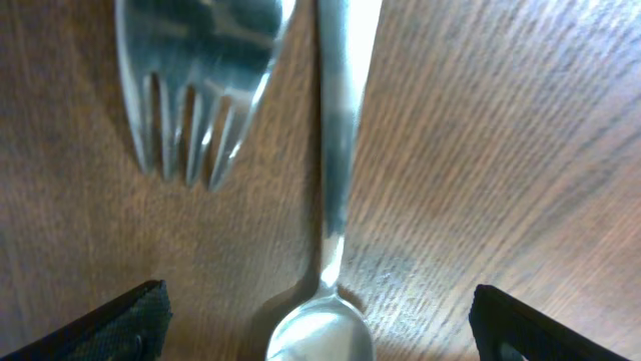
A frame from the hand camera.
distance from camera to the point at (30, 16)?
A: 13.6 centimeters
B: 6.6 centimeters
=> B: 6.6 centimeters
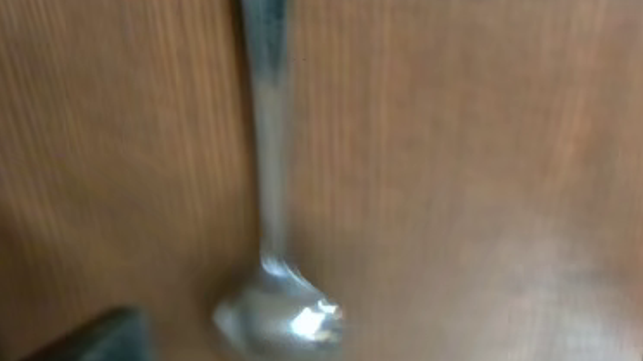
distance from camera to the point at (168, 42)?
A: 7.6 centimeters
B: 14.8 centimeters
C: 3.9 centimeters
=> B: 14.8 centimeters
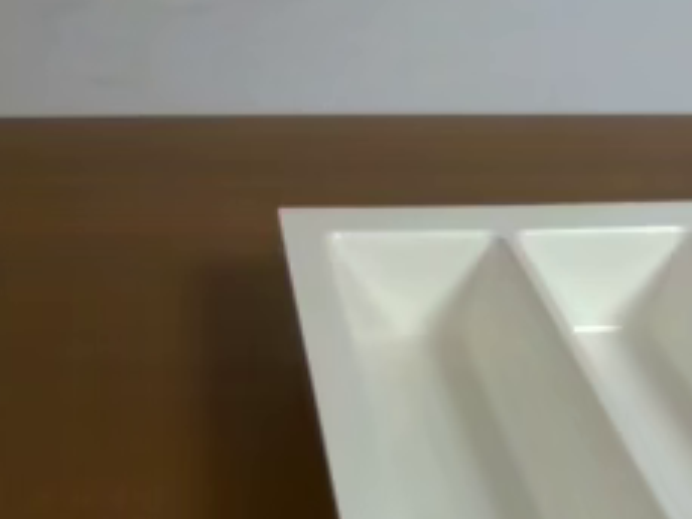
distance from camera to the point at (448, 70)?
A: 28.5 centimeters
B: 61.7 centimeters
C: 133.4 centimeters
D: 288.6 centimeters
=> B: 61.7 centimeters
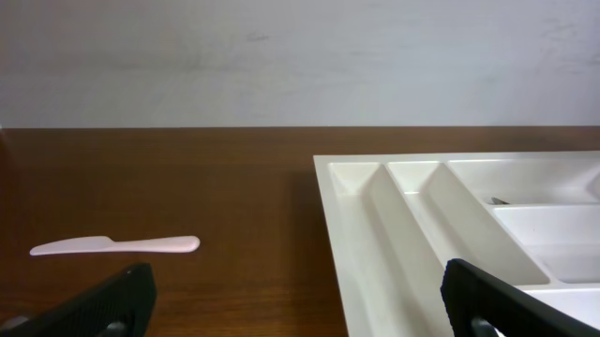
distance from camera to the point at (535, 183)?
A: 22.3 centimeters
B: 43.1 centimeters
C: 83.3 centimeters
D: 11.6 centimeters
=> B: 43.1 centimeters
